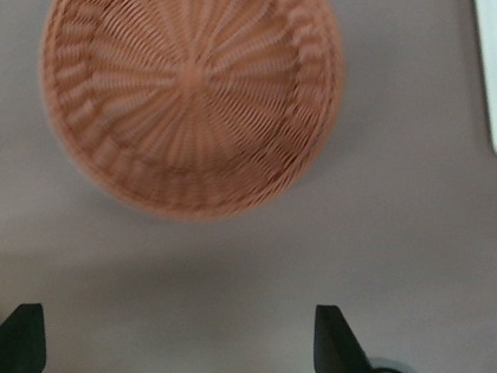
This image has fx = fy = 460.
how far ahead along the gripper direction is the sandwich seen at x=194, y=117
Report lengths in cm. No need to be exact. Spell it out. no sandwich visible
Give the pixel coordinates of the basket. x=192, y=64
